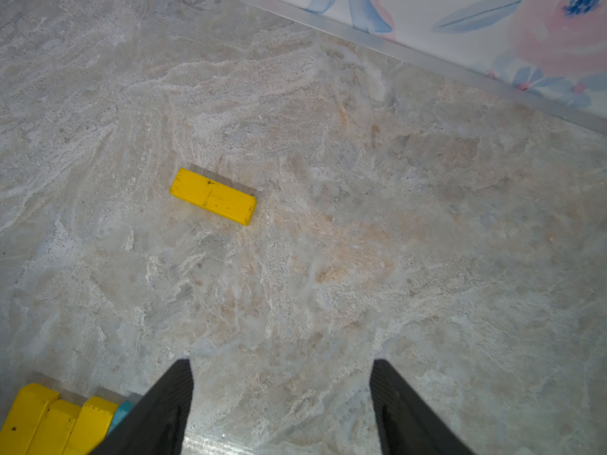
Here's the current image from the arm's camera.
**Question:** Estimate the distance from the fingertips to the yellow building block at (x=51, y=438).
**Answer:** 0.283 meters

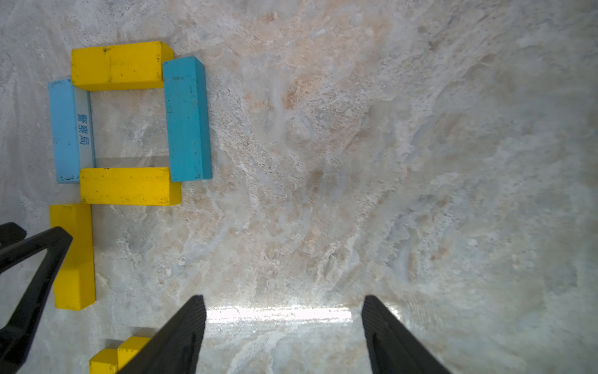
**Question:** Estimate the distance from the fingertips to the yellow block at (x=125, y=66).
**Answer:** 0.212 meters

